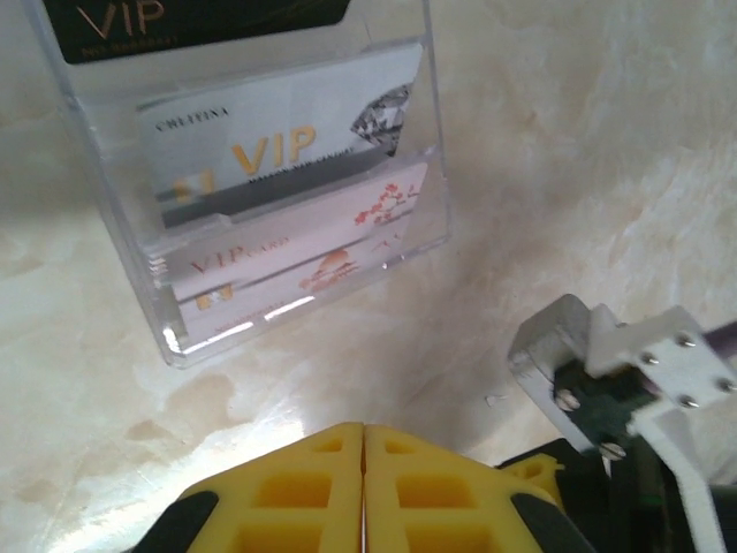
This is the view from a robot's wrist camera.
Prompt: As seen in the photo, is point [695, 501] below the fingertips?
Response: yes

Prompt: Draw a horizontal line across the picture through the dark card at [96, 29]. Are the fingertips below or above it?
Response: below

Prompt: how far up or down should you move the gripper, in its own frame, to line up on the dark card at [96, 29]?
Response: 7.9 centimetres up

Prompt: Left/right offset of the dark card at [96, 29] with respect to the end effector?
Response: 6.7 centimetres left

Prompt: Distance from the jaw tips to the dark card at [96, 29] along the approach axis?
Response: 5.8 centimetres

